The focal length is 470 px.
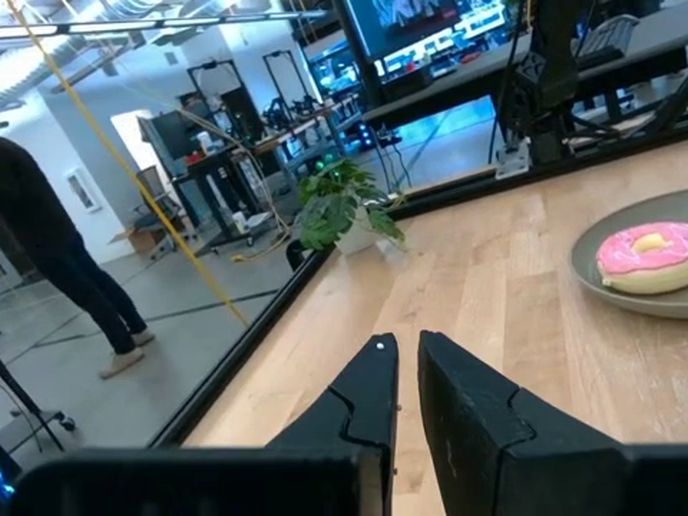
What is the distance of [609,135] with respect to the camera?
0.69 m

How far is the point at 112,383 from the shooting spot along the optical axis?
289.0 cm

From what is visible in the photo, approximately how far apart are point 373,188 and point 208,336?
2.46 m

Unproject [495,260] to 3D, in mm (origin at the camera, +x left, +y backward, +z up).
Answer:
(-177, -538, -3)

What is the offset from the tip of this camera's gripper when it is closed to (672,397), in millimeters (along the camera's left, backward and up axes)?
(-191, -169, -67)

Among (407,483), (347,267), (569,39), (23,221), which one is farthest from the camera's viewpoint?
(23,221)

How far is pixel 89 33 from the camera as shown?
14.942 feet

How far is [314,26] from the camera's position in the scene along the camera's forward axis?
4734 mm

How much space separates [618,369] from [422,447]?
14.9 centimetres

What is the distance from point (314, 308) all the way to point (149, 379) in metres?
2.43

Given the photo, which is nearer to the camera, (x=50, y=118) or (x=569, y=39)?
(x=569, y=39)

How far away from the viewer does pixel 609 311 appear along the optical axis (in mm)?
373

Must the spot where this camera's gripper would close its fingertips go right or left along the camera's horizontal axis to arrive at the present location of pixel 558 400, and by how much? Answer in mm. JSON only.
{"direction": "right", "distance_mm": 134}

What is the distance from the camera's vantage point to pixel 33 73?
4.87 meters

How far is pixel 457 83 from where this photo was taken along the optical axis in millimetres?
1211

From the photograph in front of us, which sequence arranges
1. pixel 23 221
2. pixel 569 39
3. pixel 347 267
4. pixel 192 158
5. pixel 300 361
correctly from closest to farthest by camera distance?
pixel 300 361 < pixel 569 39 < pixel 347 267 < pixel 23 221 < pixel 192 158

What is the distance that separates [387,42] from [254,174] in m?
3.34

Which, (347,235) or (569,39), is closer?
(569,39)

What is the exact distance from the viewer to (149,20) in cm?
470.9

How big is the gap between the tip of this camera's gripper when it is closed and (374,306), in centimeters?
45.5

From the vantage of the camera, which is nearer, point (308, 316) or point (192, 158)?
point (308, 316)

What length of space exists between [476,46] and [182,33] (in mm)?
4421

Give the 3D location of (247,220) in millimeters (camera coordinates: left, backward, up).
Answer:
(946, -4596, 370)

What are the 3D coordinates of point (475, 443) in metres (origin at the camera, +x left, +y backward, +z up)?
(-0.019, -0.067, -0.027)

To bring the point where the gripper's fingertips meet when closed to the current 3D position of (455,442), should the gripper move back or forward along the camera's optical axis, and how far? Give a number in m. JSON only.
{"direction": "back", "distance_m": 0.033}

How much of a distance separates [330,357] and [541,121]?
1.556 ft

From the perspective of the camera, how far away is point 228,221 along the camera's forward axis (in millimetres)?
4565
